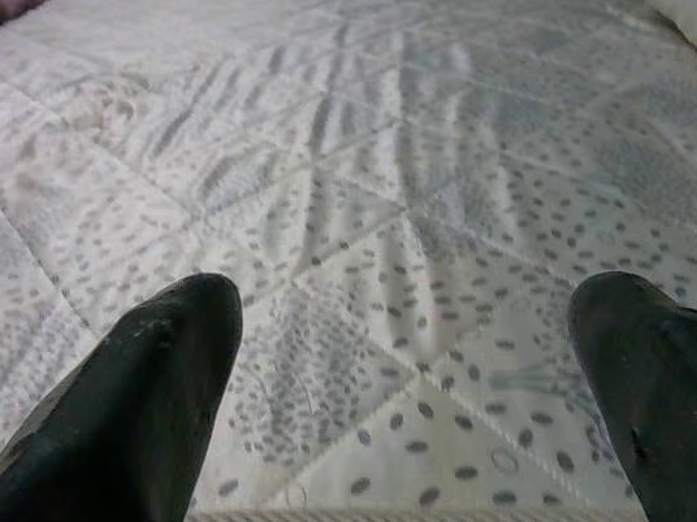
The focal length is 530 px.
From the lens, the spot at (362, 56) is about fifty-eight centimetres away.
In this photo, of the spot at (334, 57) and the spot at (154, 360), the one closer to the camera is the spot at (154, 360).
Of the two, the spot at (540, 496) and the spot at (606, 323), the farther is the spot at (540, 496).
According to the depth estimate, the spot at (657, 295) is eight centimetres from the camera.
